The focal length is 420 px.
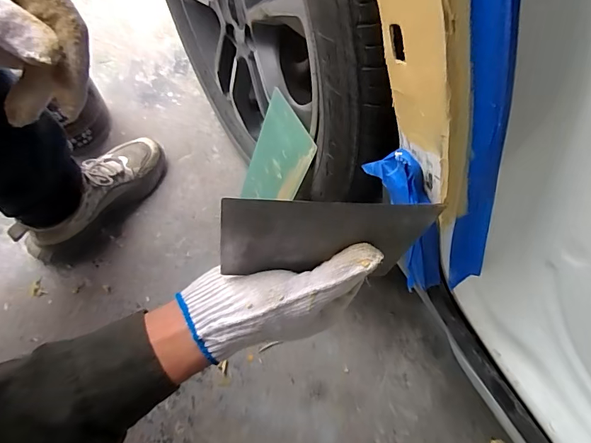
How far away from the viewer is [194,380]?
2.105 ft

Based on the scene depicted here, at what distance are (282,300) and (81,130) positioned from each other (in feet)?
2.145

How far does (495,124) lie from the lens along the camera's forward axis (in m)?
0.217

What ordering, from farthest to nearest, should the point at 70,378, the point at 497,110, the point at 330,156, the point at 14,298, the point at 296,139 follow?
the point at 14,298 > the point at 296,139 > the point at 330,156 > the point at 70,378 > the point at 497,110

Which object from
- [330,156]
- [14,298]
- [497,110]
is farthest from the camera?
[14,298]

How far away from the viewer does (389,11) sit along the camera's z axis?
207mm

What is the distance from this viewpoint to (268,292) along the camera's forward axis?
27.4cm

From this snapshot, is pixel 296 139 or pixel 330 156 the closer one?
pixel 330 156

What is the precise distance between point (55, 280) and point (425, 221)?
2.111 feet

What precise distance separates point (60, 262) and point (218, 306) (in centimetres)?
53.7

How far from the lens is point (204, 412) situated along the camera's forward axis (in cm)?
62.6

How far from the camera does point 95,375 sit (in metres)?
0.281

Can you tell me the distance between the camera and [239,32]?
0.567 meters

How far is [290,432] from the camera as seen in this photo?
616mm

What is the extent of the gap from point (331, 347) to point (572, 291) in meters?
0.428

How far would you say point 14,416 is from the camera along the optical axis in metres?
0.265

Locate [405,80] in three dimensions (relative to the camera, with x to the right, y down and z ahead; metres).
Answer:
(0.061, -0.078, 0.228)

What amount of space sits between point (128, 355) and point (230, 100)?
1.804 feet

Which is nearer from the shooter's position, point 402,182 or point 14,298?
point 402,182

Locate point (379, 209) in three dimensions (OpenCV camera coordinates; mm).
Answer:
(54, -8, 264)

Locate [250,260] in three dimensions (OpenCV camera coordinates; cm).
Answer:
(-3.1, 2.7, 28.9)

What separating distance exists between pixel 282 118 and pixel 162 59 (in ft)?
1.754

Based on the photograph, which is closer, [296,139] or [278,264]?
[278,264]
